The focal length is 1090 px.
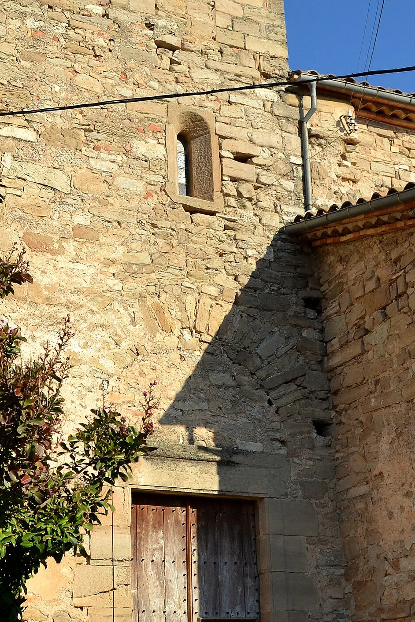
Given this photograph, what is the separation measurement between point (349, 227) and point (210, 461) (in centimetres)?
228

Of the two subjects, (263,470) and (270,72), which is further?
(270,72)

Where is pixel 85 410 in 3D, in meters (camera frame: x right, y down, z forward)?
(-0.93, 0.76, 8.25)

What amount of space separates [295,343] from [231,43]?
3075 mm

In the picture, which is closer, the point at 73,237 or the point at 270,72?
the point at 73,237

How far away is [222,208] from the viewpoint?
959cm

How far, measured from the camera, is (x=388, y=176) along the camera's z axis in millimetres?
10514

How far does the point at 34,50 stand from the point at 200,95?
1547 mm

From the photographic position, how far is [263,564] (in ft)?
28.2

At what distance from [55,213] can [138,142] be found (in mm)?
1160

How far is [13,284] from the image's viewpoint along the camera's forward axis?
802 cm

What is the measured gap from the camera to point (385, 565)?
27.3 feet

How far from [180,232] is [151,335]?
3.43 feet

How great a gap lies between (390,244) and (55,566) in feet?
11.9

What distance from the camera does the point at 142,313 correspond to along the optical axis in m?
8.80

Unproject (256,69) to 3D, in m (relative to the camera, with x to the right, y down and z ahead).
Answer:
(0.47, -2.32, 10.43)

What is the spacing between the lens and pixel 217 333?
9078 millimetres

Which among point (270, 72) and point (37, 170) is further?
point (270, 72)

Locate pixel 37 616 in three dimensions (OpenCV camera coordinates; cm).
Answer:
(-117, 210, 747)

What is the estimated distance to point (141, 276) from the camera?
893 cm

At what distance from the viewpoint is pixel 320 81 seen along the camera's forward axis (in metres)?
10.3
